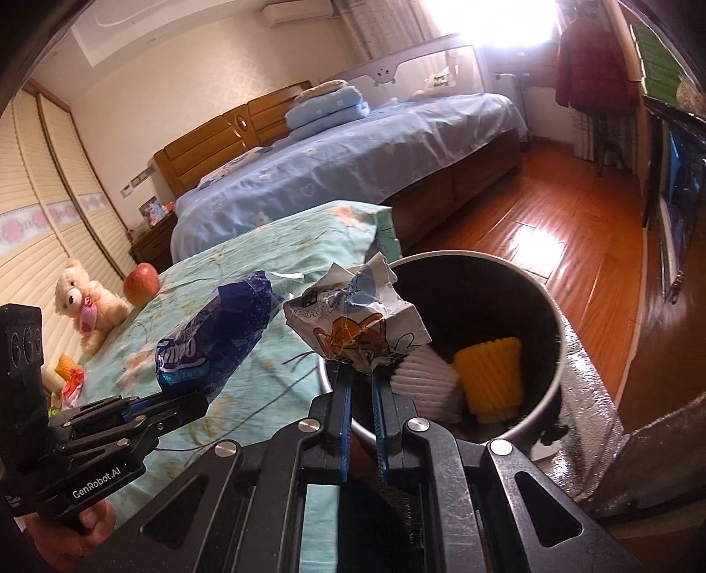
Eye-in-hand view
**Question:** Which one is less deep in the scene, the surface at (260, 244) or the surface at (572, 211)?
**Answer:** When the surface at (260, 244) and the surface at (572, 211) are compared by distance to the camera, the closer is the surface at (260, 244).

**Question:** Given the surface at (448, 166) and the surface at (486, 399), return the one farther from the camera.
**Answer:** When the surface at (448, 166) and the surface at (486, 399) are compared by camera distance, the farther is the surface at (448, 166).

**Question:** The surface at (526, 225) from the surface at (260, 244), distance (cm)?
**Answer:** The actual distance between the surface at (526, 225) and the surface at (260, 244) is close to 107.8 cm.

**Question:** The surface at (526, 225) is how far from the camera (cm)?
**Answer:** The camera is separated from the surface at (526, 225) by 97.7 cm.

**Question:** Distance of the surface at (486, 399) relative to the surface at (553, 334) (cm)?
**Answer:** The segment joining the surface at (553, 334) and the surface at (486, 399) has a length of 8.7 cm.

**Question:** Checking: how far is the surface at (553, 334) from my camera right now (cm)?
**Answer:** The depth of the surface at (553, 334) is 17.0 cm.

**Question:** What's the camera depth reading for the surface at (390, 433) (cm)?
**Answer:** Along the camera's viewing axis, the surface at (390, 433) is 7.7 cm out.

